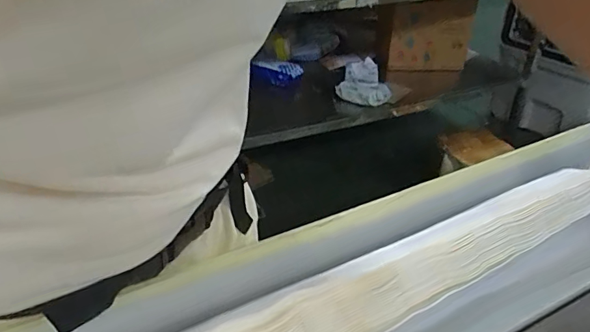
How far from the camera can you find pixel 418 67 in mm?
1898

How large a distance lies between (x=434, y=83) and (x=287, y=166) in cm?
75.6

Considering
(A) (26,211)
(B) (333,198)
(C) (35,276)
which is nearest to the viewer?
(A) (26,211)

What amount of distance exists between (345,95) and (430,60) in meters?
0.476

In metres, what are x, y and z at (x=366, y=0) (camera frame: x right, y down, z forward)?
(0.224, -0.516, 1.436)

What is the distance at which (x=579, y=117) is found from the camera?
1842 mm

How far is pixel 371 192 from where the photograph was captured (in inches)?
78.15

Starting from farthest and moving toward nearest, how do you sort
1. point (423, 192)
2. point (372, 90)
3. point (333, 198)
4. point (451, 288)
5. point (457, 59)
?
point (333, 198) → point (457, 59) → point (372, 90) → point (423, 192) → point (451, 288)

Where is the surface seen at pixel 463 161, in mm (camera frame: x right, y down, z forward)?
(612, -18, 1653)

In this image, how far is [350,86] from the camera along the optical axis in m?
1.687

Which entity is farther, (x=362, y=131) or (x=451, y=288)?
(x=362, y=131)

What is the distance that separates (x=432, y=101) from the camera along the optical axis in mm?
1900

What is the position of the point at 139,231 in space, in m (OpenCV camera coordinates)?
(-0.108, 0.046, 0.322)

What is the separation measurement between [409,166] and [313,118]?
47.0 centimetres

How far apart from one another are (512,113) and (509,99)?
2.61 inches

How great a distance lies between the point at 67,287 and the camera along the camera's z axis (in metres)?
0.318

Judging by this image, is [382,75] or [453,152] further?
[382,75]

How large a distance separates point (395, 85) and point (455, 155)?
0.399 m

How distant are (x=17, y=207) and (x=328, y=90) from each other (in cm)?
183.4

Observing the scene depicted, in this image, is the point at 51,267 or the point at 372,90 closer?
the point at 51,267

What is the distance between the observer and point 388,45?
1916mm

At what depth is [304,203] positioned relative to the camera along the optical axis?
2105mm

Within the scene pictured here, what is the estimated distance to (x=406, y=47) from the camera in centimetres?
182.1
